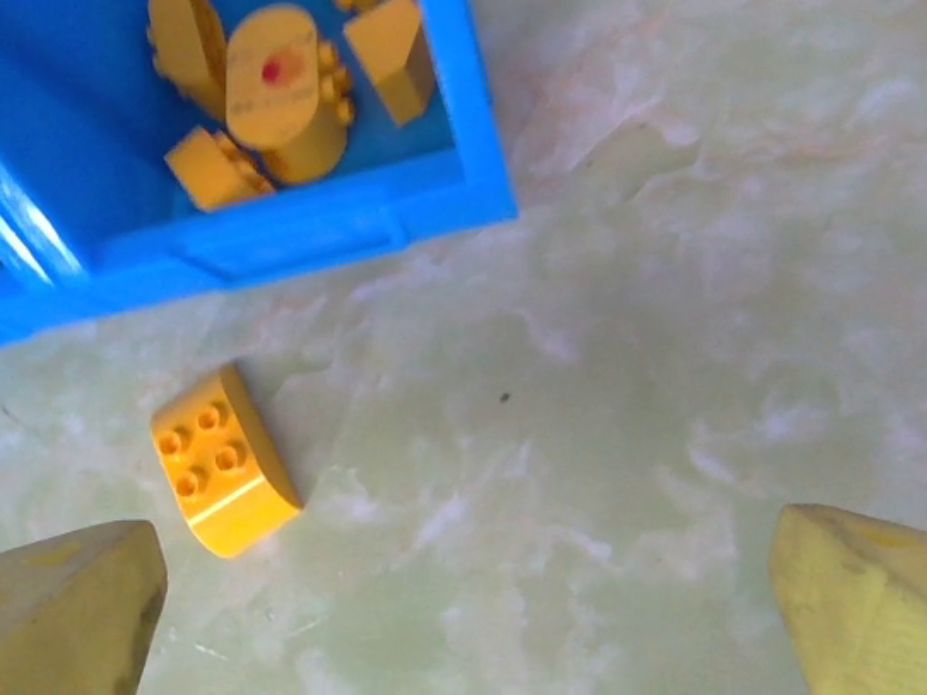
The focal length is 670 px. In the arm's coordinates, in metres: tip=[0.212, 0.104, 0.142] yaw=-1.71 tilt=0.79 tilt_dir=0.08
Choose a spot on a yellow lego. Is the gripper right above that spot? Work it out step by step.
Yellow lego: pixel (221, 464)
Where the gripper would land: (557, 528)
Offset right in the picture ≈ -0.110 m
Offset up in the picture ≈ 0.023 m
Picture right, in the arm's axes = (cos(yaw), sin(yaw)) = (cos(-1.71), sin(-1.71)) = (-0.139, -0.990)
Picture up, in the arm's axes = (-sin(yaw), cos(yaw)) = (0.990, -0.139)
Move = offset right × picture right + offset up × picture up = -0.110 × (-0.139, -0.990) + 0.023 × (0.990, -0.139) = (0.038, 0.106) m
Target = tip + move = (0.212, 0.104) + (0.038, 0.106) = (0.250, 0.210) m
Length of the move = √(0.038² + 0.106²) = 0.113 m
Lined up (within 0.02 m)? 0.113 ≥ 0.02, so no
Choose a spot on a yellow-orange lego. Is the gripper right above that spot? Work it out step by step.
Yellow-orange lego: pixel (183, 31)
Where the gripper would land: (557, 528)
Offset right in the picture ≈ -0.137 m
Offset up in the picture ≈ 0.196 m
Picture right, in the arm's axes = (cos(yaw), sin(yaw)) = (cos(-1.71), sin(-1.71)) = (-0.139, -0.990)
Picture up, in the arm's axes = (-sin(yaw), cos(yaw)) = (0.990, -0.139)
Move = offset right × picture right + offset up × picture up = -0.137 × (-0.139, -0.990) + 0.196 × (0.990, -0.139) = (0.213, 0.108) m
Target = tip + move = (0.212, 0.104) + (0.213, 0.108) = (0.425, 0.212) m
Length of the move = √(0.213² + 0.108²) = 0.239 m
Lined up (within 0.02 m)? 0.239 ≥ 0.02, so no
